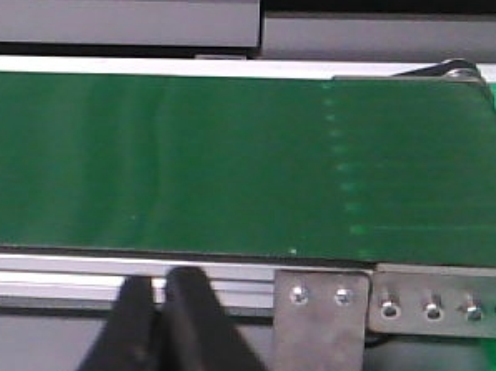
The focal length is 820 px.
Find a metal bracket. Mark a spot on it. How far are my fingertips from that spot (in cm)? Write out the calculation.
Where the fingertips would meet: pixel (177, 335), depth ≈ 11.7 cm
Metal bracket: pixel (320, 338), depth ≈ 30.3 cm
Forward = object depth - fingertip depth = 30.3 - 11.7 = 18.6 cm
Right of the fingertips ≈ 5.8 cm
Down from the fingertips ≈ 5.2 cm
Total distance = √(forward² + right² + down²) = √(18.6² + 5.8² + 5.2²) = 20.2 cm
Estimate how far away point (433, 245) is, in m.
0.30
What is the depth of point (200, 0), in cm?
59.7
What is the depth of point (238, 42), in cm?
61.5
